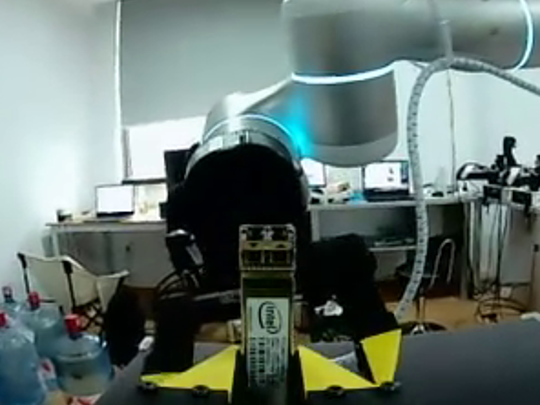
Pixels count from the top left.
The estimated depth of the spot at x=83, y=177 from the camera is 282 cm.
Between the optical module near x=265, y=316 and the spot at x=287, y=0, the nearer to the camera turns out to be the optical module near x=265, y=316.
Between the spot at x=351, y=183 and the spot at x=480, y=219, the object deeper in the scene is the spot at x=351, y=183.
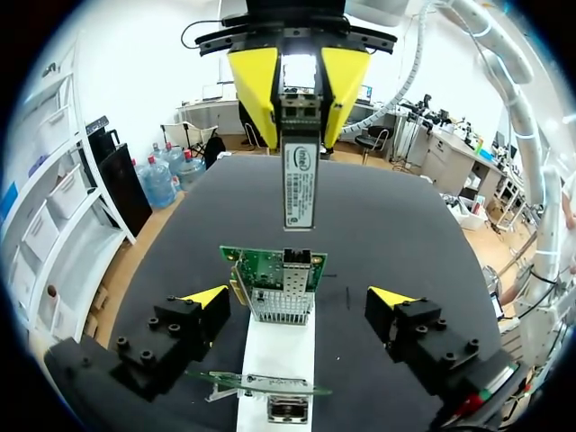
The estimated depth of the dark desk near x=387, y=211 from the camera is 38 cm.
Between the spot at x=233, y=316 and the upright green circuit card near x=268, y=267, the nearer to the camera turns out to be the upright green circuit card near x=268, y=267.
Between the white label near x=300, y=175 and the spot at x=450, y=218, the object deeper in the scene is the spot at x=450, y=218.
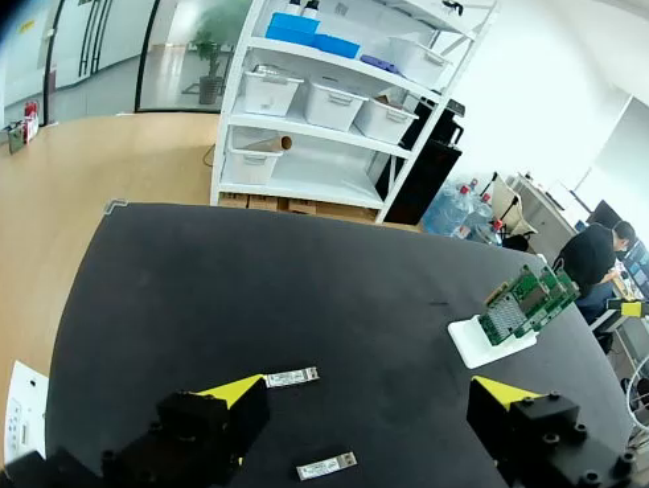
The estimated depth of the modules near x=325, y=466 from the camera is 19 cm.
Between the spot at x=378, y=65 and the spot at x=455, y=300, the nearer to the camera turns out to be the spot at x=455, y=300.
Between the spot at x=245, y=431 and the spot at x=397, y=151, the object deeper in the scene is the spot at x=397, y=151.
